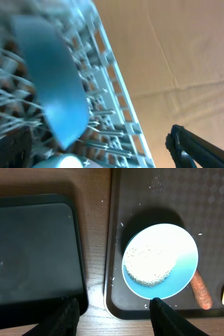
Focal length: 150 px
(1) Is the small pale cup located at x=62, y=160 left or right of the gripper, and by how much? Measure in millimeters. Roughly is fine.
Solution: 56 mm left.
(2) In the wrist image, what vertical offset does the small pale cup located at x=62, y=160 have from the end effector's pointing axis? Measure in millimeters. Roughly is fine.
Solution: 134 mm down.
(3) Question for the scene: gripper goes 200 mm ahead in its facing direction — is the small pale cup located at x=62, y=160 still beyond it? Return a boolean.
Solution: False
